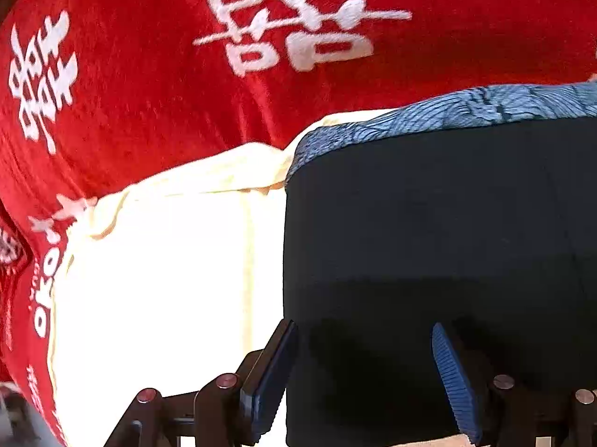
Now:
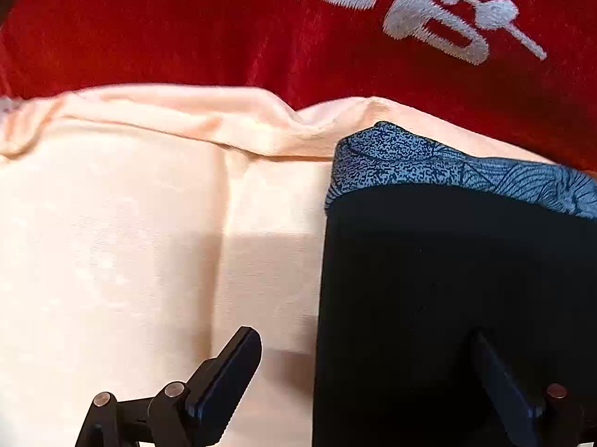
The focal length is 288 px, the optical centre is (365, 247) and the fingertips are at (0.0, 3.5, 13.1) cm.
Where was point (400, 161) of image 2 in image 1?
[313, 146]
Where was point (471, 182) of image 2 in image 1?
[362, 136]
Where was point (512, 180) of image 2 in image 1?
[404, 119]
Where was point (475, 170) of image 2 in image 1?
[365, 126]
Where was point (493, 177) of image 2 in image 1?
[383, 124]
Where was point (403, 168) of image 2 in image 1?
[312, 149]
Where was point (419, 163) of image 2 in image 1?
[324, 141]
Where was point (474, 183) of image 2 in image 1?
[366, 136]
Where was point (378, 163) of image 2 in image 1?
[300, 154]
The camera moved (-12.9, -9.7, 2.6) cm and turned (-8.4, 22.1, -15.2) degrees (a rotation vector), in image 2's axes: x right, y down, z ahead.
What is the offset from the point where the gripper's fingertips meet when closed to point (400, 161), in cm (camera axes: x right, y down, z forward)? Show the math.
Same point in image 1: (313, 146)
Lens distortion: small
Corrected for the turn = (313, 146) rotated by (8.4, -22.1, 15.2) degrees = (219, 47)
Parallax in x = 219 - 400 = -181 px
Pixels from centre = 219 - 365 = -146 px
Depth = (focal length × move right - pixels from centre × move ahead) / parallax = (288 × (-12.9) - (-146) × 2.6) / (-181) = (-3715.2 - (-379.6)) / (-181) = -3335.6 / (-181) = 18.4 cm
Right of the camera ≈ 2.4 cm
Down from the camera ≈ -5.7 cm
Offset = (right, down, depth) - fingertips = (2.4, -5.7, 18.4) - (0.0, 3.5, 13.1) = (2.4, -9.2, 5.3) cm
If I closed now, would that point be between the fingertips? no
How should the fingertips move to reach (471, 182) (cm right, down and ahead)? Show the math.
Same point in image 1: (362, 136)
Lens distortion: small
Corrected for the turn = (362, 136) rotated by (8.4, -22.1, 15.2) degrees = (282, 63)
Parallax in x = 282 - 471 = -189 px
Pixels from centre = 282 - 365 = -83 px
Depth = (focal length × move right - pixels from centre × move ahead) / parallax = (288 × (-12.9) - (-83) × 2.6) / (-189) = (-3715.2 - (-215.8)) / (-189) = -3499.4 / (-189) = 18.5 cm
Right of the camera ≈ 7.3 cm
Down from the camera ≈ -4.5 cm
Offset = (right, down, depth) - fingertips = (7.3, -4.5, 18.5) - (0.0, 3.5, 13.1) = (7.3, -8.0, 5.4) cm
If I closed now, would that point be between the fingertips? no
